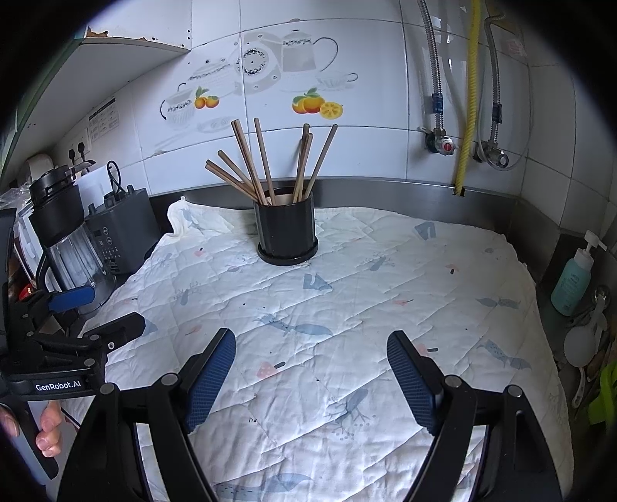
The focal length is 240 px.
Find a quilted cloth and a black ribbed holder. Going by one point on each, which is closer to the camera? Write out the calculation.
Quilted cloth: pixel (311, 417), depth ≈ 19.5 cm
Black ribbed holder: pixel (285, 229), depth ≈ 37.7 cm
Depths: 19.5 < 37.7
Answer: quilted cloth
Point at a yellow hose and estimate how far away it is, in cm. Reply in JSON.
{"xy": [472, 98], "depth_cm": 28.0}
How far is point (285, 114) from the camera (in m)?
0.402
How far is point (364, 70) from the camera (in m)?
0.326
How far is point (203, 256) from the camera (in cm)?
44.7
